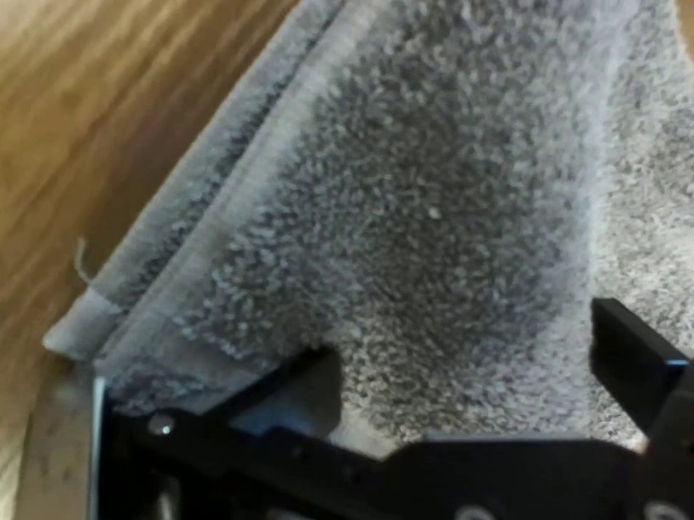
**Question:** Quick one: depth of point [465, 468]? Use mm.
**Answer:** 80

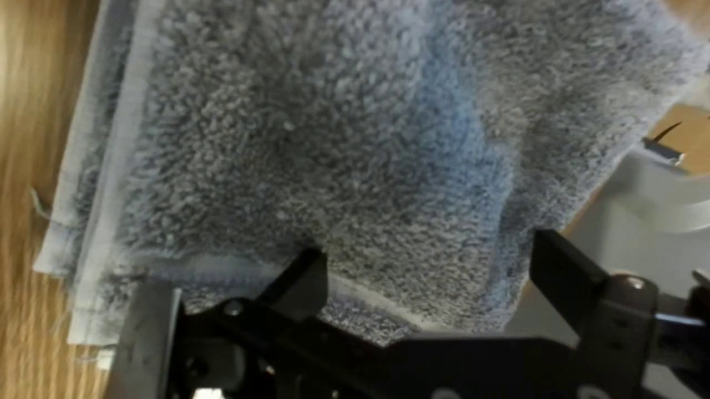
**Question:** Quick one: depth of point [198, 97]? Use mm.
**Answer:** 110

